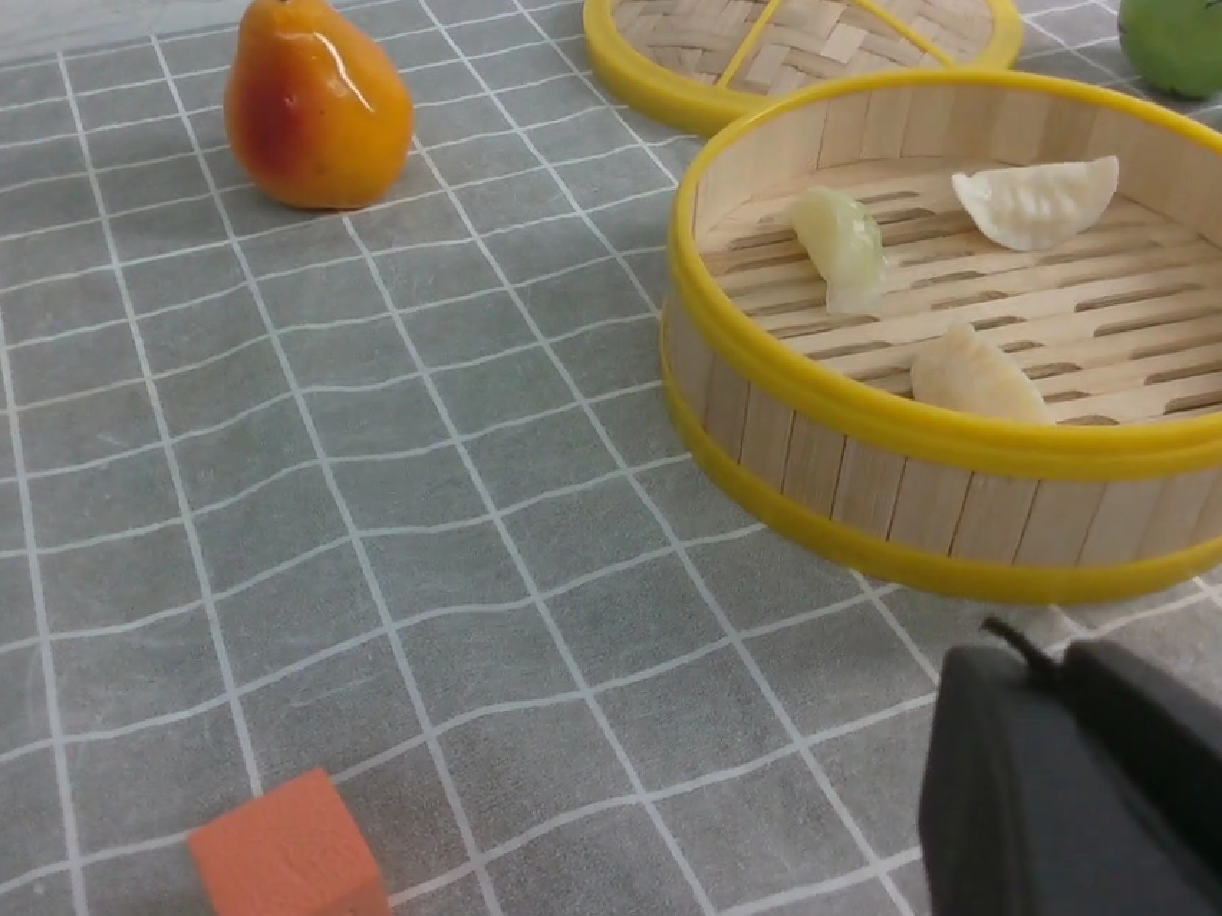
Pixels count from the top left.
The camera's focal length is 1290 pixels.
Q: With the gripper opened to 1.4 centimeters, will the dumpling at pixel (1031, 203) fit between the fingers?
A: no
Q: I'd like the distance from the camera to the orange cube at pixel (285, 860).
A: approximately 29.7 centimeters
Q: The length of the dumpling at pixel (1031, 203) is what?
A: approximately 5.0 centimeters
